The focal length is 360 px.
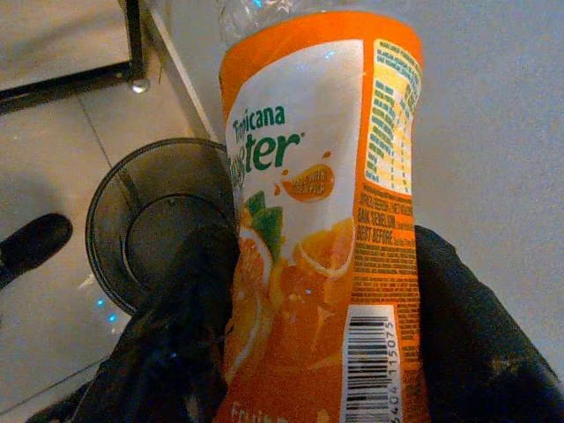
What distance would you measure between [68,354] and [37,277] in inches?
5.72

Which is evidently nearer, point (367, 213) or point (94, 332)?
point (367, 213)

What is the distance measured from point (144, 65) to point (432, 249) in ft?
2.608

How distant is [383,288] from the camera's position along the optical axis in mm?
67

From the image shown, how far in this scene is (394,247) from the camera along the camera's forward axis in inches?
2.75

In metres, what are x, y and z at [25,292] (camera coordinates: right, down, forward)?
(-0.442, 0.148, 0.620)

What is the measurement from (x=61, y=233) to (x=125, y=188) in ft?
0.682

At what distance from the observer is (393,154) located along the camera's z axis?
7.3cm

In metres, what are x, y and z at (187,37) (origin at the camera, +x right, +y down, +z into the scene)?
(-0.155, -0.277, 0.587)

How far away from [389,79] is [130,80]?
0.773 metres

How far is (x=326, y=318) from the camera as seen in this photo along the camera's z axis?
0.062 m

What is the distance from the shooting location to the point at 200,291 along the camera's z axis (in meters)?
0.066

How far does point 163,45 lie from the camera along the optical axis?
0.686 metres

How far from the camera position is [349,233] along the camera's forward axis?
6.4 centimetres

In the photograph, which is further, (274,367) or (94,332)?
(94,332)

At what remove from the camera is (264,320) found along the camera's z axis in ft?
0.212

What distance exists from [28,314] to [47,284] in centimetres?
5.5

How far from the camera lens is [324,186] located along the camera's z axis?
0.066 meters

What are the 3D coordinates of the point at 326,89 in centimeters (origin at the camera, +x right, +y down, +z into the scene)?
(0.9, -2.3, 6.9)

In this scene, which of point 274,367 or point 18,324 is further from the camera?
point 18,324

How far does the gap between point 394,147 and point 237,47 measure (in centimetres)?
4.0
